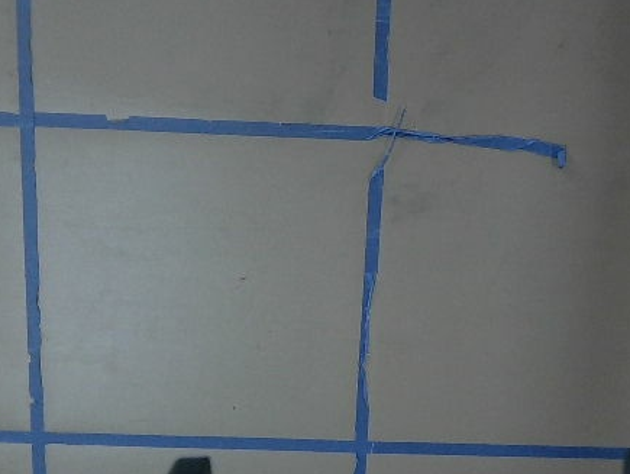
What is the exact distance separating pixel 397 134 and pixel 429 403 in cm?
20.5

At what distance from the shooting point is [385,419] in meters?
0.514

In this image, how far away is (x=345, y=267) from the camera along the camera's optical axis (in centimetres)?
49.2

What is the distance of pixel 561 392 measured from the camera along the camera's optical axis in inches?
19.84

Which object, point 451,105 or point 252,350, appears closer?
point 451,105

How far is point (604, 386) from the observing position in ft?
1.645

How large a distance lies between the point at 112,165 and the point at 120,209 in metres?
0.031

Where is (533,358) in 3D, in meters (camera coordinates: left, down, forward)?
(-0.165, 0.092, 0.500)

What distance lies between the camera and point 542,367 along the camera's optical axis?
50.1cm

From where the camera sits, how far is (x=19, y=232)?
49.6cm

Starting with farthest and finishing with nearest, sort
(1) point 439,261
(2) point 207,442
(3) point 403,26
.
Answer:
1. (2) point 207,442
2. (1) point 439,261
3. (3) point 403,26

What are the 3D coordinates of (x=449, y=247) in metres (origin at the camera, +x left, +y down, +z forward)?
(-0.098, 0.007, 0.486)

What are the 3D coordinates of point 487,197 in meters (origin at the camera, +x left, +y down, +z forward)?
(-0.124, -0.028, 0.478)

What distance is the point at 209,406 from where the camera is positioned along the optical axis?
517mm

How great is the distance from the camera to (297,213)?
19.12 inches

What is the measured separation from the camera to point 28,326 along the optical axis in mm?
510

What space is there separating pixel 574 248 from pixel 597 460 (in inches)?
6.76

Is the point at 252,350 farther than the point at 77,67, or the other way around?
the point at 252,350

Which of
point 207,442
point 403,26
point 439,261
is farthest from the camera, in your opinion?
point 207,442

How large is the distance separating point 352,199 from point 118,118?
0.173 meters

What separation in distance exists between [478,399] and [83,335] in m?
0.299

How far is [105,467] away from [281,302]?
190 mm

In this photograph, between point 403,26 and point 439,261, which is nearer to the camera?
point 403,26
